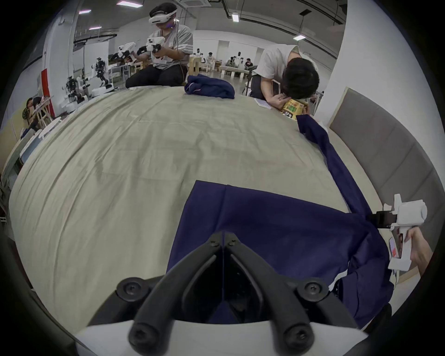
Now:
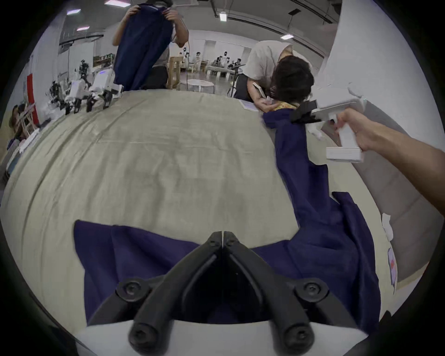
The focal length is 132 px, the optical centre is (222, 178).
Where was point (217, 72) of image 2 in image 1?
[231, 72]
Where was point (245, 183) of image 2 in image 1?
[259, 153]
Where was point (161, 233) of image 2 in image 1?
[200, 177]
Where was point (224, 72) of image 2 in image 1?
[238, 72]
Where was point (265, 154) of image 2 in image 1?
[274, 138]
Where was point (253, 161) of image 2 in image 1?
[265, 141]
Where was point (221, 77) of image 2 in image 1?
[235, 77]
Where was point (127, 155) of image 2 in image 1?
[169, 131]
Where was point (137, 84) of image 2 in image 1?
[161, 81]
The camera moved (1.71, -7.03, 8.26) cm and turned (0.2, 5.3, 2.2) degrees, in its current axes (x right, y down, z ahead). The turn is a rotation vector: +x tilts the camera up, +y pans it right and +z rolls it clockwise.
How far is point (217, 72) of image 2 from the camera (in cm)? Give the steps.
Same point in image 1: (231, 72)
Lens distortion: too large to triangulate
Depth ≈ 551.5 cm
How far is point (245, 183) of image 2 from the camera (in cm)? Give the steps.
Same point in image 1: (259, 153)
Lens distortion: small
Without the rotation = (259, 153) rotated by (-0.2, -5.3, -2.2) degrees = (245, 153)
Disparity in y = 153 − 183 = -30 px
Pixels from centre = 153 − 178 = -25 px
Depth = (focal length × move down − pixels from centre × move ahead) ÷ disparity = (132 × (-7.03) − (-25) × 8.26) ÷ (-30) = (-927.96 − (-206.5)) ÷ (-30) = -721.46 ÷ (-30) = 24.0 cm
